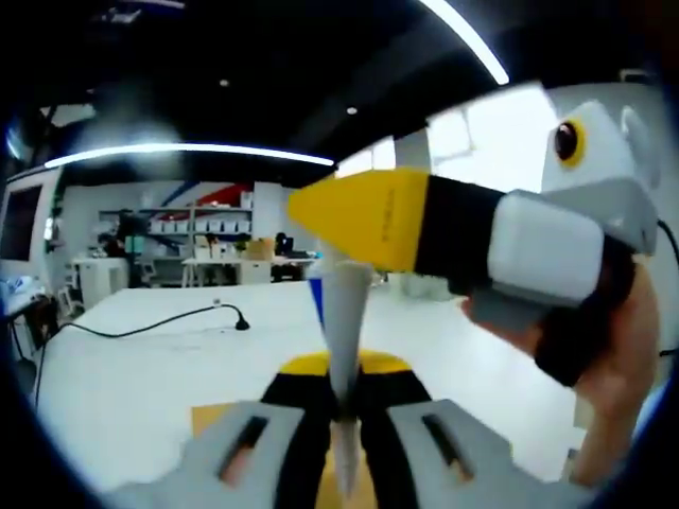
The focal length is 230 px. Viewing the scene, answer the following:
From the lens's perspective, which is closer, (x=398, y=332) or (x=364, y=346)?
(x=364, y=346)

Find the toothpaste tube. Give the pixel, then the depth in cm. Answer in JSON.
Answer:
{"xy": [345, 329], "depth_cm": 7.4}

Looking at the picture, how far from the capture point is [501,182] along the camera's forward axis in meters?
1.837

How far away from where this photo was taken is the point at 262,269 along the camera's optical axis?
2725 millimetres

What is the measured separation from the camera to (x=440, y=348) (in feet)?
1.208

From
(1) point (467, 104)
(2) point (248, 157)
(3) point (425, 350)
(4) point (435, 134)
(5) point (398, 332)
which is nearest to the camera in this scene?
(3) point (425, 350)

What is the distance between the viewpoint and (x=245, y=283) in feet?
8.519

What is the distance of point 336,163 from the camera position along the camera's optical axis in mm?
4417

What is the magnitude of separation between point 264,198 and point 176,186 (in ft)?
7.426

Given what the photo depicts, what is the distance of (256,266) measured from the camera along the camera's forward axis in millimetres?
2681

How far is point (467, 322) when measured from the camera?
486 millimetres

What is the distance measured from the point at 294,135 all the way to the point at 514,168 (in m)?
3.343

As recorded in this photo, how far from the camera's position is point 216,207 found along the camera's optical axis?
13.893ft

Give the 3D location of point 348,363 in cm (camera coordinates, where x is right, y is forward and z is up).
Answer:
(0.1, 7.8, -4.3)

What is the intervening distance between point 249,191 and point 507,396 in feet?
18.156

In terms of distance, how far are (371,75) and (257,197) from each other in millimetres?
3785

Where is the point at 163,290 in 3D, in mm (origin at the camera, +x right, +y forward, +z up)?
(-817, 733, -170)

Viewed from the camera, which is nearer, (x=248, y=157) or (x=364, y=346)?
(x=364, y=346)
